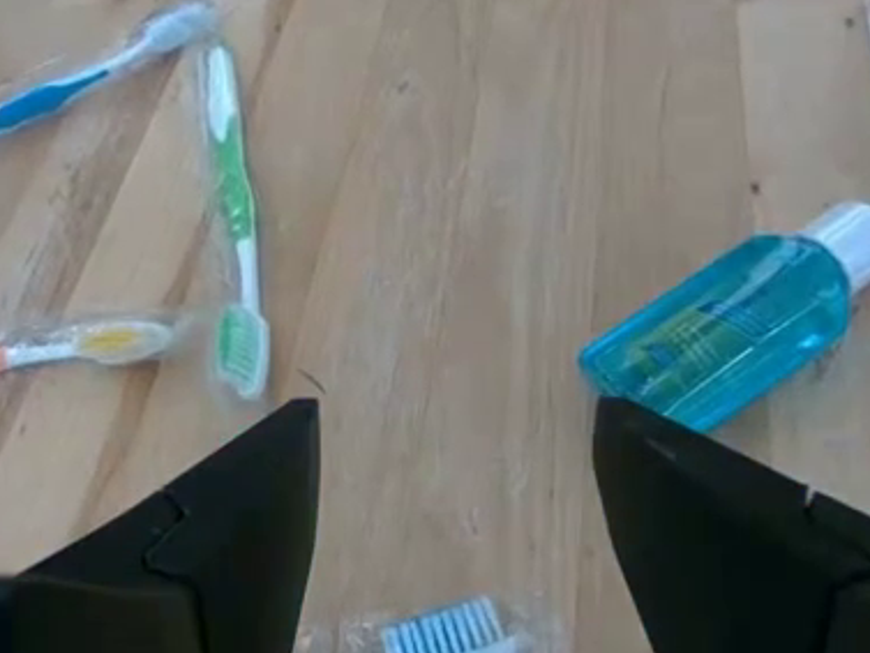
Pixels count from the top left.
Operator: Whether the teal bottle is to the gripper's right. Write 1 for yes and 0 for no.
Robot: 1
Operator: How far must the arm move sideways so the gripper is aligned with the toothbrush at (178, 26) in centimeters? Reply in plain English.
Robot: Should be 10.6 cm to the left.
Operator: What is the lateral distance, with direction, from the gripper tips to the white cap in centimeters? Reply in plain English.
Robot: About 11.6 cm to the right.
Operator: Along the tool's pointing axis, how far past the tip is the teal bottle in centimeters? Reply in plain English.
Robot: The teal bottle is 8.1 cm ahead.
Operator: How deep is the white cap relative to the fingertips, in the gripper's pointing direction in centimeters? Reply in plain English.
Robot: It's 9.8 cm.
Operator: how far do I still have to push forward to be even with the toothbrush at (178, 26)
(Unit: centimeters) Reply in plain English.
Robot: Roughly 26.8 cm.
